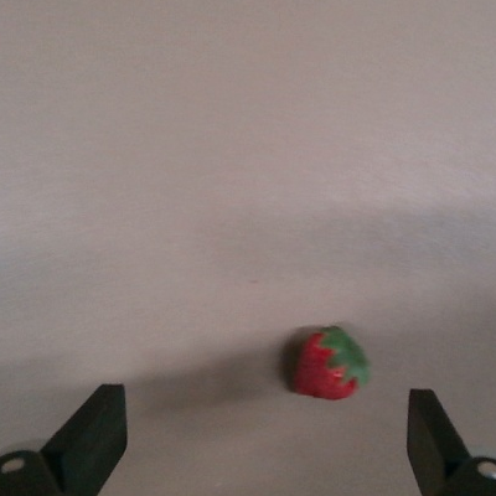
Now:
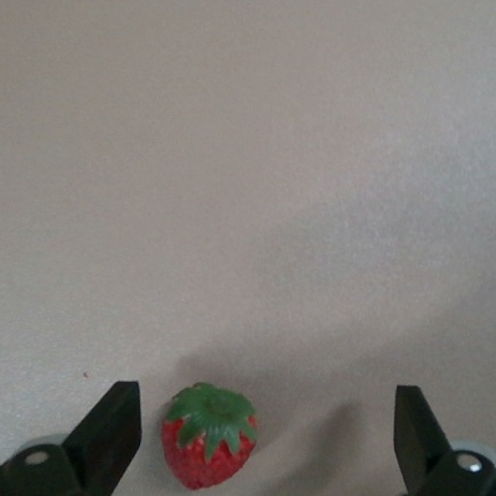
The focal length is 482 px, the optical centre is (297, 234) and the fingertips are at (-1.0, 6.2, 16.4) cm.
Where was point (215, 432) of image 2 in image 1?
[351, 368]
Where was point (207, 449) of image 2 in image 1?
[343, 378]
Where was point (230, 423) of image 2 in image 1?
[360, 367]
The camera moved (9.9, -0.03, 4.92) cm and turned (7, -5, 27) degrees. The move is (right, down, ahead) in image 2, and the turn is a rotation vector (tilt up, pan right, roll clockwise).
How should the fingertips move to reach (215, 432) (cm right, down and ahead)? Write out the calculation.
In image 1: (351, 368)
Lens distortion: small
Corrected for the turn = (351, 368) rotated by (-7, 5, -27) degrees = (468, 383)
Parallax in x = 468 − 215 = 253 px
Pixels from centre = 468 − 297 = 171 px
Depth = (focal length × move right − pixels from centre × move ahead) ÷ parallax = (482 × 9.9 − 171 × 4.92) ÷ 253 = (4771.8 − 841.32) ÷ 253 = 3930.48 ÷ 253 = 15.5 cm
Right of the camera = (x − centre x) × depth ÷ focal length = (215 − 297) × 15.5 ÷ 482 = -2.6 cm
Down from the camera = (y − centre y) × depth ÷ focal length = (432 − 234) × 15.5 ÷ 482 = 6.4 cm
Offset = (right, down, depth) − fingertips = (-2.6, 6.4, 15.5) − (-1.0, 6.2, 16.4) = (-1.6, 0.2, -0.9) cm
If I closed now, would that point be between the fingertips? yes
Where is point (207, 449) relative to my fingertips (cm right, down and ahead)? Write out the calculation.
In image 1: (343, 378)
Lens distortion: small
Corrected for the turn = (343, 378) rotated by (-7, 5, -27) degrees = (466, 396)
Parallax in x = 466 − 207 = 259 px
Pixels from centre = 466 − 297 = 169 px
Depth = (focal length × move right − pixels from centre × move ahead) ÷ parallax = (482 × 9.9 − 169 × 4.92) ÷ 259 = (4771.8 − 831.48) ÷ 259 = 3940.32 ÷ 259 = 15.2 cm
Right of the camera = (x − centre x) × depth ÷ focal length = (207 − 297) × 15.2 ÷ 482 = -2.8 cm
Down from the camera = (y − centre y) × depth ÷ focal length = (449 − 234) × 15.2 ÷ 482 = 6.8 cm
Offset = (right, down, depth) − fingertips = (-2.8, 6.8, 15.2) − (-1.0, 6.2, 16.4) = (-1.8, 0.6, -1.2) cm
If I closed now, would that point be between the fingertips? yes
